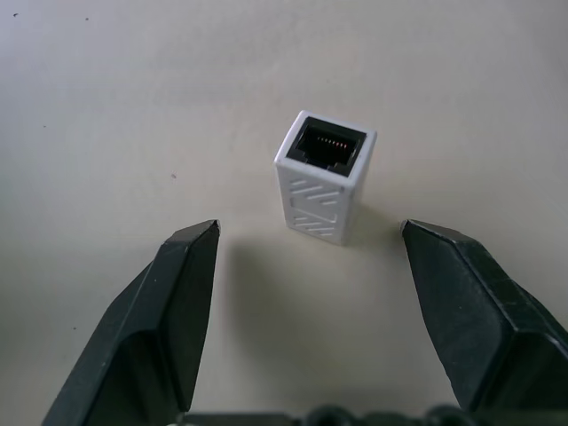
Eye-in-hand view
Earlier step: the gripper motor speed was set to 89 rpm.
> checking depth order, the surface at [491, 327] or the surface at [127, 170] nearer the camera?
the surface at [491, 327]
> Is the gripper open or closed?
Open
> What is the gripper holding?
The gripper isn't holding anything.
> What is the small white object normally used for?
Joining network cables
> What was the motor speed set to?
The gripper motor speed was set to 89 rpm.
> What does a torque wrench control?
How tightly a fastener is turned
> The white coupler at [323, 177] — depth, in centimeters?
8.0cm
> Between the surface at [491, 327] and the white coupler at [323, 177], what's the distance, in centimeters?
4.4cm
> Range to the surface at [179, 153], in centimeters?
12.3cm
